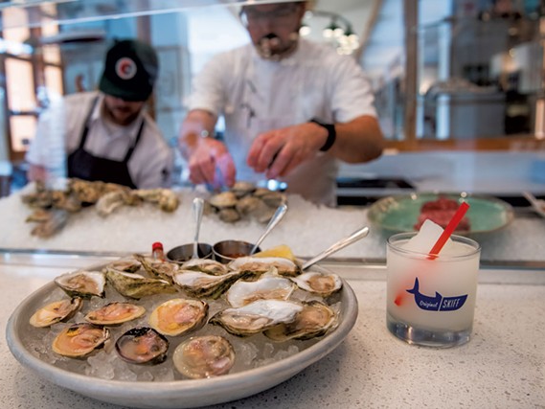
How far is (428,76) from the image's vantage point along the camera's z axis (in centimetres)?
235

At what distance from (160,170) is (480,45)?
71.0 inches

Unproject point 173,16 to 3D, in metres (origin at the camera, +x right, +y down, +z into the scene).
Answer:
(-0.28, -0.53, 1.23)

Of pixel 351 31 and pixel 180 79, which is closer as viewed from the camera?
pixel 180 79

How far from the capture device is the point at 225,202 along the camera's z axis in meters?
0.95

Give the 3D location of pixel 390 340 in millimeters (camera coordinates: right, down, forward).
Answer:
(143, 165, 543)

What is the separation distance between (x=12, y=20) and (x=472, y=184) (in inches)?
84.8

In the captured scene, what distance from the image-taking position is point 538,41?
2279 millimetres

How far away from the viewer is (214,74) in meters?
1.41

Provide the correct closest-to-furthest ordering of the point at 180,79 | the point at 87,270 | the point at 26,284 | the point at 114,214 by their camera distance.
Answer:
the point at 87,270
the point at 26,284
the point at 114,214
the point at 180,79

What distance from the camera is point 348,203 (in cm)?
135

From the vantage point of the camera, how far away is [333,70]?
134cm

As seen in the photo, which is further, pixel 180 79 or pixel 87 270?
pixel 180 79

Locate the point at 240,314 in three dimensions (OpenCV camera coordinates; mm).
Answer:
(-31, 109, 439)

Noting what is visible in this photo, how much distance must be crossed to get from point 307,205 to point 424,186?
1393 millimetres

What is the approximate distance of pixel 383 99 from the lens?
2.29m

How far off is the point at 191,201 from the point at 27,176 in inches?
32.7

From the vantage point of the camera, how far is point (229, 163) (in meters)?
1.10

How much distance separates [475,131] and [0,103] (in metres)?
2.30

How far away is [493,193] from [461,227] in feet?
4.42

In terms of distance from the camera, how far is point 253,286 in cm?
49

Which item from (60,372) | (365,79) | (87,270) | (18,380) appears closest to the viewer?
(60,372)

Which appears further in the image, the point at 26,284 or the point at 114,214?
the point at 114,214
